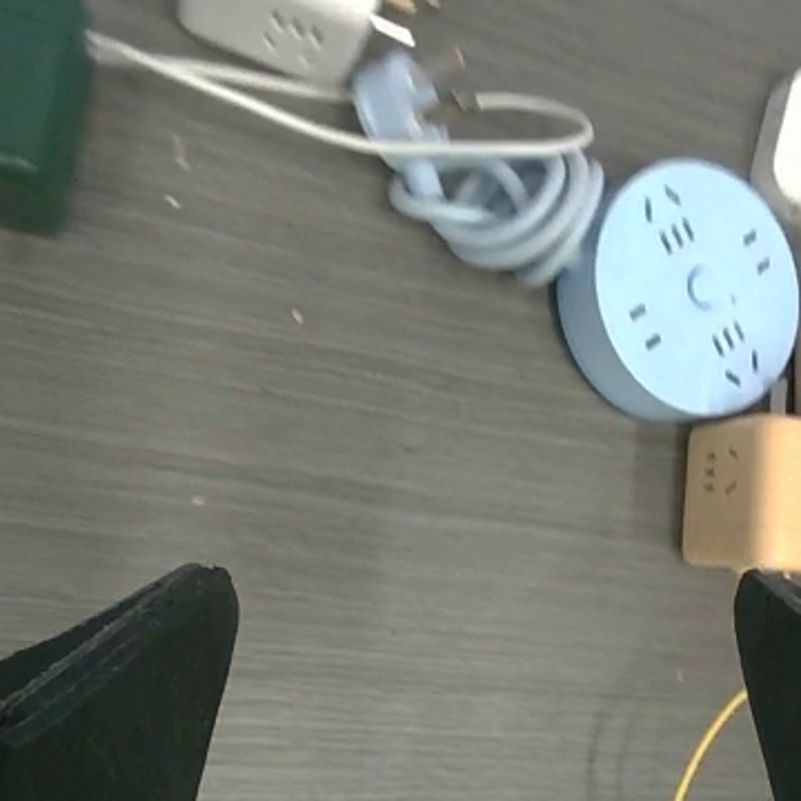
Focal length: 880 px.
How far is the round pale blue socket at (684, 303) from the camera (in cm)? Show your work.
True span ≈ 10.4 cm
Edges: (619, 409), (754, 191)
Span in pixels = sqrt((754 - 619)^2 + (409 - 191)^2) = 256 px
Depth = focal length * true span / span in pixels = 880 * 10.4 / 256 = 35.8 cm
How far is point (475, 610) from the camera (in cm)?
32.9
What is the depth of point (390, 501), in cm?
31.8
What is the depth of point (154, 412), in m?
0.288
